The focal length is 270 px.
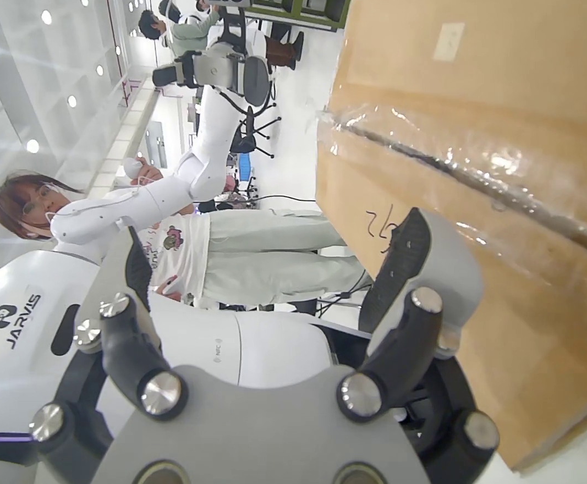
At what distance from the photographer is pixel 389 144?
0.650 ft

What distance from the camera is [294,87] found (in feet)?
8.42

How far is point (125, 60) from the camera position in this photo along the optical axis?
4929mm

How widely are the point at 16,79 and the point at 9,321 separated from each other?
516.1cm

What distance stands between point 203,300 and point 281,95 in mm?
2846

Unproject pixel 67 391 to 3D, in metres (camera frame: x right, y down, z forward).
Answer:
(-0.058, 0.039, 0.064)

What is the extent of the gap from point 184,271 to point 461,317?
2.831 ft

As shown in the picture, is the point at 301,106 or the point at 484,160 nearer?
the point at 484,160

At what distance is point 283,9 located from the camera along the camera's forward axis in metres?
1.39

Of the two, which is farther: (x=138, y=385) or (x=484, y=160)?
(x=484, y=160)

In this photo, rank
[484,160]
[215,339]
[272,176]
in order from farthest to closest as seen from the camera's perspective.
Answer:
1. [272,176]
2. [215,339]
3. [484,160]

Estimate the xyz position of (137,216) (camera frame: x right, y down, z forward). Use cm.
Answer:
(-34.9, -5.4, 55.2)

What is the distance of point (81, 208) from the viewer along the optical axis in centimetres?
49.1

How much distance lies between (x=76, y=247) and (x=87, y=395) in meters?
0.54

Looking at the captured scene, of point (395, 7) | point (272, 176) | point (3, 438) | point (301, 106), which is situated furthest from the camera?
point (272, 176)

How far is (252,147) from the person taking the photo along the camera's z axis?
123.40 inches

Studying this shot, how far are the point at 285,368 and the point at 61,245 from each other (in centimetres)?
47.7

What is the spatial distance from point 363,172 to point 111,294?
0.21m

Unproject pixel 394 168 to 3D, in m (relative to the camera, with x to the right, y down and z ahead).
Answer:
(0.076, -0.056, 0.198)

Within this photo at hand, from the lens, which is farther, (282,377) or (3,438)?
(282,377)

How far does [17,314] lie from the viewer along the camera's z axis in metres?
0.30

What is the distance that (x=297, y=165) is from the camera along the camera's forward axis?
2.69 m

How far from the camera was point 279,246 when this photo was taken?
3.184 feet
